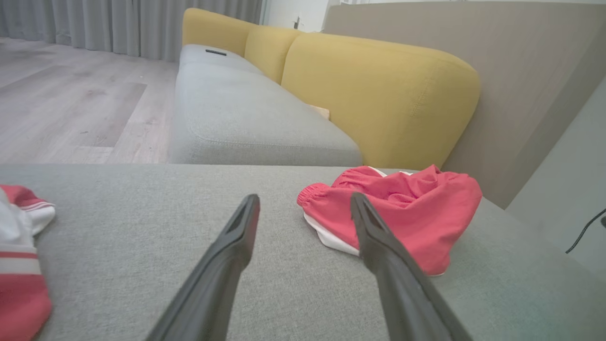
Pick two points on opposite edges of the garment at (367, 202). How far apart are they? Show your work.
Physical size: about 18.7 cm
Edges: (307, 186), (464, 229)
Size in pixels = sqrt((464 - 307)^2 + (229 - 186)^2) = 163 px
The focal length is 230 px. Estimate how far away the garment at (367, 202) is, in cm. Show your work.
Depth = focal length * physical size / size in pixels = 230 * 18.7 / 163 = 26.4 cm
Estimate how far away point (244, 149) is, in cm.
58.1
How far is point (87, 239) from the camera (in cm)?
20.0
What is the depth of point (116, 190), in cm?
26.5
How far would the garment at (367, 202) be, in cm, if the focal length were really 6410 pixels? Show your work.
Depth = focal length * physical size / size in pixels = 6410 * 18.7 / 163 = 735.4 cm
